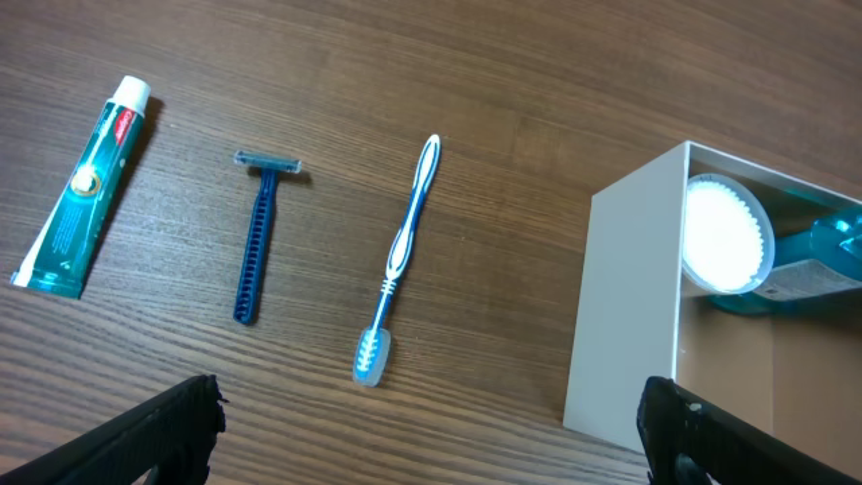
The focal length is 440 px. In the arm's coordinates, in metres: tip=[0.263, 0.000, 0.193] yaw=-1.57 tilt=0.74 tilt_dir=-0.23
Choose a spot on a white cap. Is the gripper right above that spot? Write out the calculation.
White cap: at (132, 92)
Where the gripper would land: (366, 371)
Gap right in the picture ≈ -0.160 m
Gap up in the picture ≈ 0.173 m
Picture right, in the arm's axes = (cos(yaw), sin(yaw)) = (cos(-1.57), sin(-1.57)) = (0.001, -1.000)
Picture up, in the arm's axes = (-sin(yaw), cos(yaw)) = (1.000, 0.001)
Move = gap right * picture right + gap up * picture up = -0.160 * (0.001, -1.000) + 0.173 * (1.000, 0.001) = (0.173, 0.160) m
Goal = tip + move = (0.263, 0.000) + (0.173, 0.160) = (0.436, 0.160) m
Distance to move = sqrt(0.173^2 + 0.160^2) = 0.236 m
Lined up (within 0.02 m)? 0.236 >= 0.02, so no
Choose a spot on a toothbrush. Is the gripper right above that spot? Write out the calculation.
Toothbrush: at (375, 338)
Where the gripper would land: (366, 371)
Gap right in the picture ≈ 0.004 m
Gap up in the picture ≈ 0.020 m
Picture right, in the arm's axes = (cos(yaw), sin(yaw)) = (cos(-1.57), sin(-1.57)) = (0.001, -1.000)
Picture up, in the arm's axes = (-sin(yaw), cos(yaw)) = (1.000, 0.001)
Move = gap right * picture right + gap up * picture up = 0.004 * (0.001, -1.000) + 0.020 * (1.000, 0.001) = (0.020, -0.004) m
Goal = tip + move = (0.263, 0.000) + (0.020, -0.004) = (0.283, -0.004) m
Distance to move = sqrt(0.020^2 + (-0.004)^2) = 0.02040 m
Lined up (within 0.02 m)? 0.02040 >= 0.02, so no
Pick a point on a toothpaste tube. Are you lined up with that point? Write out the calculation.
Toothpaste tube: at (51, 271)
Where the gripper would land: (366, 371)
Gap right in the picture ≈ -0.189 m
Gap up in the picture ≈ 0.055 m
Picture right, in the arm's axes = (cos(yaw), sin(yaw)) = (cos(-1.57), sin(-1.57)) = (0.001, -1.000)
Picture up, in the arm's axes = (-sin(yaw), cos(yaw)) = (1.000, 0.001)
Move = gap right * picture right + gap up * picture up = -0.189 * (0.001, -1.000) + 0.055 * (1.000, 0.001) = (0.055, 0.189) m
Goal = tip + move = (0.263, 0.000) + (0.055, 0.189) = (0.318, 0.189) m
Distance to move = sqrt(0.055^2 + 0.189^2) = 0.197 m
Lined up (within 0.02 m)? 0.197 >= 0.02, so no
